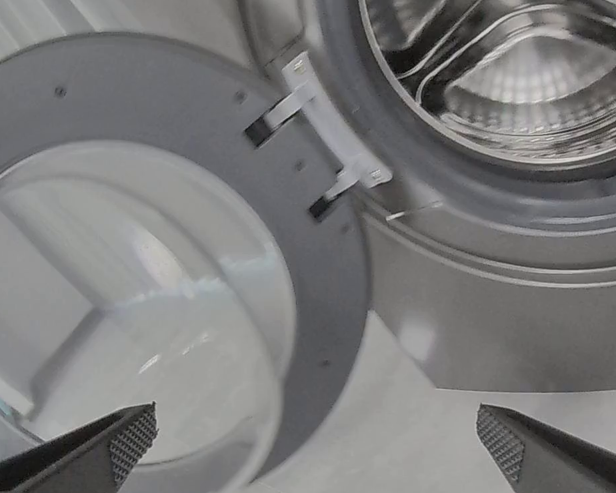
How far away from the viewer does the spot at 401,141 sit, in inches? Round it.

11

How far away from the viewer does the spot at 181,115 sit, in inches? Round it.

9

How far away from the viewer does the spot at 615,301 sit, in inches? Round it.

10

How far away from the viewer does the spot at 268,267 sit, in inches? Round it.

11

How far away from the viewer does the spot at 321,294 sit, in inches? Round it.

12

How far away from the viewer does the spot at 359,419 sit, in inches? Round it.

24

